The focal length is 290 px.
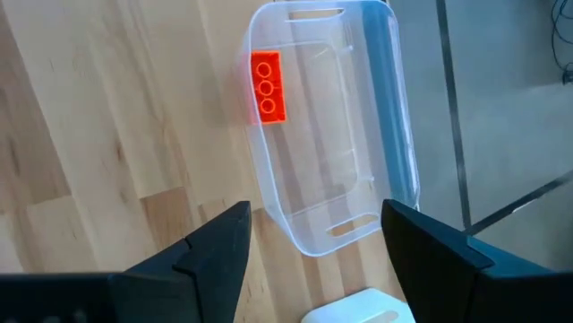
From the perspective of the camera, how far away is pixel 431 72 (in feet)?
5.240

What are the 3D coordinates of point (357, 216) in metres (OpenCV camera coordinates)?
(0.082, 0.068, 0.358)

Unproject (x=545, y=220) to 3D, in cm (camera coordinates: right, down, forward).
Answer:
(197.2, 45.7, 222.9)

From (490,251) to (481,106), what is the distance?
6.949 feet

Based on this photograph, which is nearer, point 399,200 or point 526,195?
point 399,200

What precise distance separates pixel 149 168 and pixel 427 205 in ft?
5.491

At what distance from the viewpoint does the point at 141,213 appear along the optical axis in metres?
0.253

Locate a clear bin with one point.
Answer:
(393, 107)

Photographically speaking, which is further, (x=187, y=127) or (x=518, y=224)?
(x=518, y=224)

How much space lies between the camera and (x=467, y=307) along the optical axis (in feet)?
0.203

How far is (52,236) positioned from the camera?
8.88 inches

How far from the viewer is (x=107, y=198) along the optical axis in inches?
9.49

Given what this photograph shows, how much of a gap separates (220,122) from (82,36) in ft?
0.415

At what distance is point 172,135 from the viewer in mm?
261

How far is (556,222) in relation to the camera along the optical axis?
7.575ft

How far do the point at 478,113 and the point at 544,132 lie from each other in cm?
79.0

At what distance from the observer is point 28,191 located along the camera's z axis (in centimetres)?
21.8
